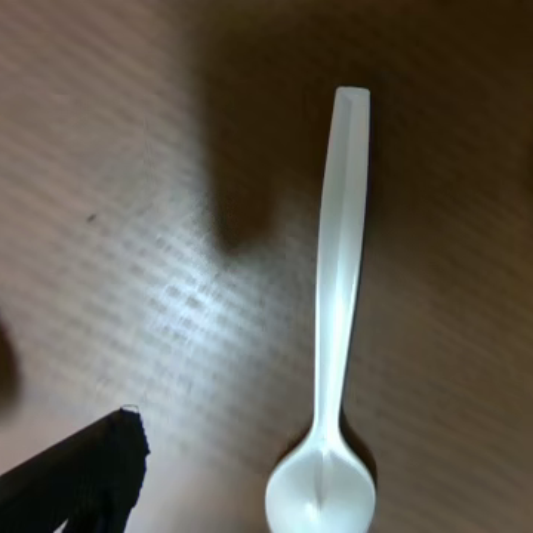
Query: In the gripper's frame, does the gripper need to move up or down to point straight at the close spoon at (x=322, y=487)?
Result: down
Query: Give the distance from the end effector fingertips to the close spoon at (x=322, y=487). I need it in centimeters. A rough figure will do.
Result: ~7 cm
